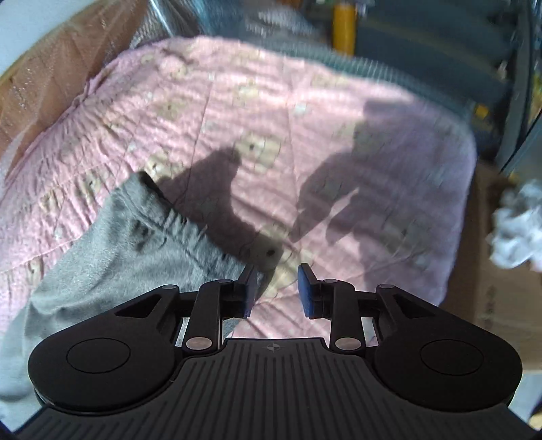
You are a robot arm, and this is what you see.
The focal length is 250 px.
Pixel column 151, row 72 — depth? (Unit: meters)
0.502

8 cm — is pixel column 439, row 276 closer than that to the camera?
no

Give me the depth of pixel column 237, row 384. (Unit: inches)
1.8

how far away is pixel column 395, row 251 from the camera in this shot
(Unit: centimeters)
21.3

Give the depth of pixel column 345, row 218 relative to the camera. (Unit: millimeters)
237

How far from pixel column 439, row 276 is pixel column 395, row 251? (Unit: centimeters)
5.2

